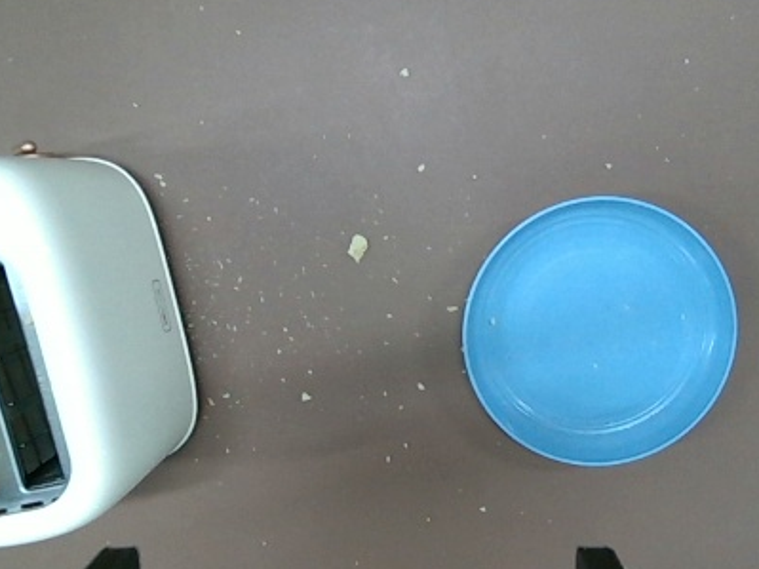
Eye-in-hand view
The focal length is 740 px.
Q1. Where should a text box go to avoid covering the toaster, left or right?
A1. right

Q2. If the photo were mistakenly rotated 180 degrees and then flipped top-to-bottom, which side of centre would the blue plate near column 602, row 328 be on, left or right?
A2. left

